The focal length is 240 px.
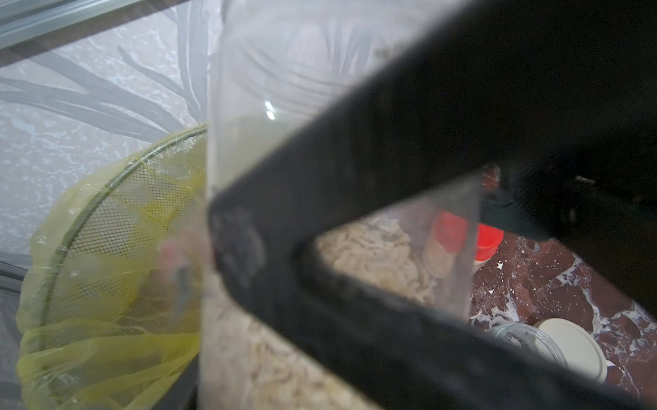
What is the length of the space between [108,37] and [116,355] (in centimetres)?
35.4

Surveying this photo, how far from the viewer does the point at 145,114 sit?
377 millimetres

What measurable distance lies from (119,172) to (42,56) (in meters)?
0.20

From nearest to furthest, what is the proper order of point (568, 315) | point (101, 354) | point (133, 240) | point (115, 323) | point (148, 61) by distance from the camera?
point (101, 354), point (115, 323), point (133, 240), point (148, 61), point (568, 315)

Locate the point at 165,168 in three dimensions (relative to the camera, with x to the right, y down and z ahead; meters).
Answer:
(-0.184, -0.039, 0.265)

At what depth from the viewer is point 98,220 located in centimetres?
22.9

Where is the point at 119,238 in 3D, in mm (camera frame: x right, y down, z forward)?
(-218, 33, 245)

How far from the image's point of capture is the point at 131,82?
13.40 inches

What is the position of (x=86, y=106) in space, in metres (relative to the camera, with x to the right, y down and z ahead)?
(-0.345, -0.132, 0.332)

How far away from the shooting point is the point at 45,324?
0.564 feet

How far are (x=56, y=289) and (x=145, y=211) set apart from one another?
0.324ft

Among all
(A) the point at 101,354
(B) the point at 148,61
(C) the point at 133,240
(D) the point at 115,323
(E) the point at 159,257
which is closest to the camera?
(A) the point at 101,354

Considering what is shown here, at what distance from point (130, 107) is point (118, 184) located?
192 millimetres

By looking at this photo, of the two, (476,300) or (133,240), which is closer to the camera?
(133,240)

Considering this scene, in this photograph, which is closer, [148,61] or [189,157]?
[189,157]

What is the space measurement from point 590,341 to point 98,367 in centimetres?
56.5

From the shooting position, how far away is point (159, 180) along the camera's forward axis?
26.8cm

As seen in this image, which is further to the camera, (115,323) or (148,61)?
(148,61)

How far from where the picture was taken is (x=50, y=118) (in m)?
0.32

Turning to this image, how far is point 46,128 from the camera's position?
0.33 metres

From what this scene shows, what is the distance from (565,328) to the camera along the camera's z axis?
355 mm

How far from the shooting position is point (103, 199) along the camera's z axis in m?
0.23

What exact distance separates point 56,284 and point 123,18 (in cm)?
30.5
